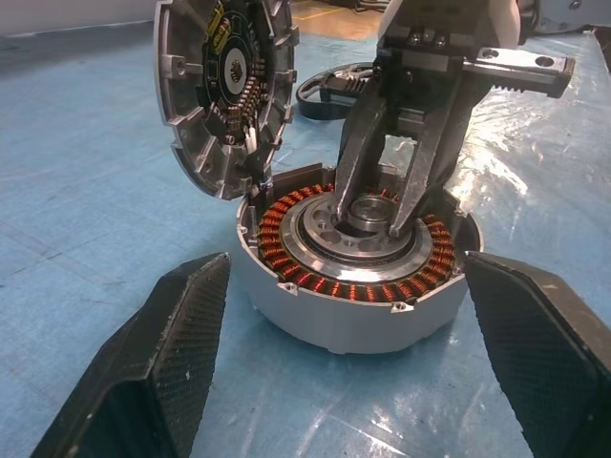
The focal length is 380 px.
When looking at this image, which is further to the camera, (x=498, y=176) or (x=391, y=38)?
(x=498, y=176)

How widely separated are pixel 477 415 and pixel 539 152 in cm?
25.7

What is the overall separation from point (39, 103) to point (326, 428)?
14.45 inches

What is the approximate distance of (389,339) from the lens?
0.407ft

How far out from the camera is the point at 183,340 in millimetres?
71

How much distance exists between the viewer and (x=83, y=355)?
133mm

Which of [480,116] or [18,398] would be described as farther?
[480,116]

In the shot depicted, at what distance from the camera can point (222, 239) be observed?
188 mm

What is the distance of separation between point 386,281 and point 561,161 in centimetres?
24.6

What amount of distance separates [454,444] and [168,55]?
140 millimetres

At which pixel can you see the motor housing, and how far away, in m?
(353,271), 0.134 m

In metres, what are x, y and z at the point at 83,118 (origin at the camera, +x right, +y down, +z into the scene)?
(-0.184, -0.093, 0.307)

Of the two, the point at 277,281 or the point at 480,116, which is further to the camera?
the point at 480,116

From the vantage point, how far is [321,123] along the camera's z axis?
1.058ft

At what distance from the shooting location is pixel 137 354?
6.2cm

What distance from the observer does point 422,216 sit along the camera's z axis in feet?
0.554

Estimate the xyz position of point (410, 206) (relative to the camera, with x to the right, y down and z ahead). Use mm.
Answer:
(38, -9, 140)

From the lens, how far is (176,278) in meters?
0.081
